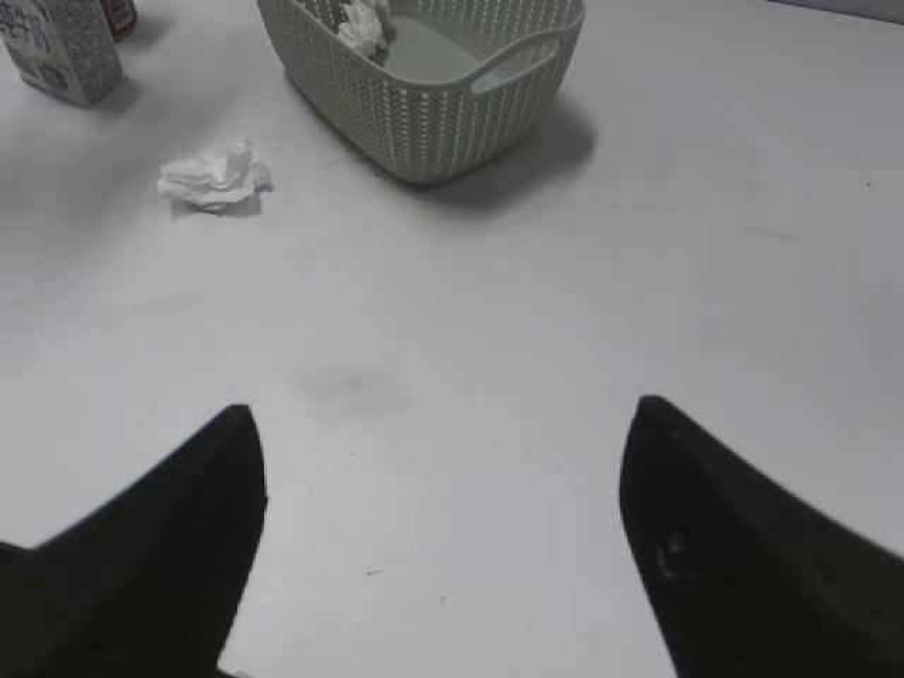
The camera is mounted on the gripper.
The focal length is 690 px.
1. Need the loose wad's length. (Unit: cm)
6.4 centimeters
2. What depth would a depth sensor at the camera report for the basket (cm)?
38.5 centimeters
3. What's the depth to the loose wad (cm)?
42.8 centimeters
